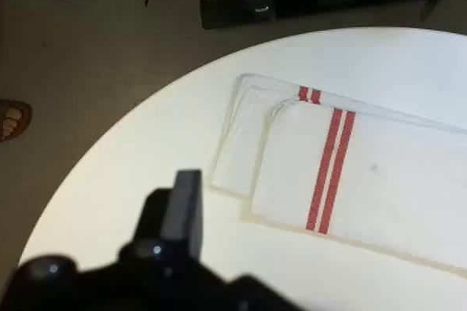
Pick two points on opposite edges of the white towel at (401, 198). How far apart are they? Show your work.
Actual size ≈ 14.5 cm
Edges: (389, 251), (419, 125)
Size in pixels = √((419 − 389)² + (251 − 125)²) = 130 px
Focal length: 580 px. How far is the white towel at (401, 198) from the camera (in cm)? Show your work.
Depth = focal length × actual size ÷ size in pixels = 580 × 14.5 ÷ 130 = 64.7 cm
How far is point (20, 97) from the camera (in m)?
1.730
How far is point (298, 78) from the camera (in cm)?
66.8
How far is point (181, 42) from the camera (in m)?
1.653
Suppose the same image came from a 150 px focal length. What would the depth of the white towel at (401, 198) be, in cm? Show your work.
Depth = focal length × actual size ÷ size in pixels = 150 × 14.5 ÷ 130 = 16.7 cm
